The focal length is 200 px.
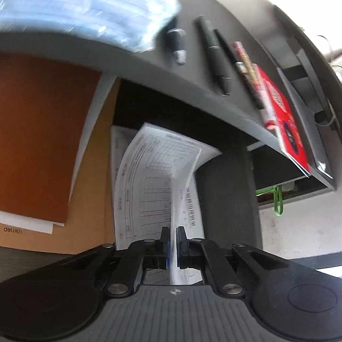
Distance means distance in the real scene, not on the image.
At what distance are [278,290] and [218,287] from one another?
22mm

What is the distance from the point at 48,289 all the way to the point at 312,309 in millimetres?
92

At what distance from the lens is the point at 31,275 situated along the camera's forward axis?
56 mm

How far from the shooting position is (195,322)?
0.140 feet

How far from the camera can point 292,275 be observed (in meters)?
0.06

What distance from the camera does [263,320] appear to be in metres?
0.04

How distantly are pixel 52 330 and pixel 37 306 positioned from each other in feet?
0.04

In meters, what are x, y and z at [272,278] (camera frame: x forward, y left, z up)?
(0.058, -0.038, -0.040)

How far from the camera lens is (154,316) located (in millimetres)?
46

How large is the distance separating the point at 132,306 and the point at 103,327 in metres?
0.01

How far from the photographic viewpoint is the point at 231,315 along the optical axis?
4.5 cm

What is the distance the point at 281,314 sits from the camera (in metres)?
0.04

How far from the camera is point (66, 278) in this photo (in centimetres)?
6.0

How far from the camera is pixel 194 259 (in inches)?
3.72

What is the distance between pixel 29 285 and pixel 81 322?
0.03 metres

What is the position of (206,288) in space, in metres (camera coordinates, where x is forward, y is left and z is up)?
(0.058, -0.012, -0.040)

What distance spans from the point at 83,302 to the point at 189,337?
0.04m

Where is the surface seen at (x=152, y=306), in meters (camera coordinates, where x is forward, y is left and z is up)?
(0.050, 0.006, -0.042)
